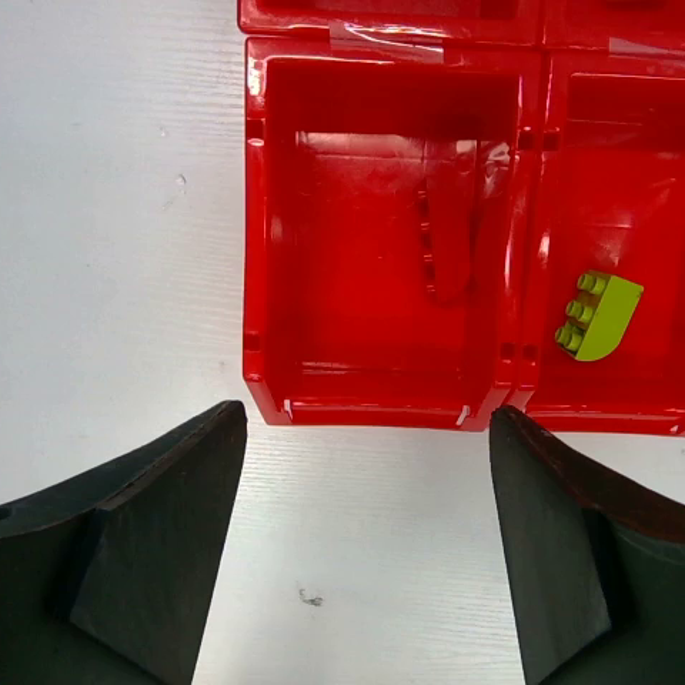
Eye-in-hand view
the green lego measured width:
3 centimetres
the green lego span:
5 centimetres
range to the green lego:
29 centimetres
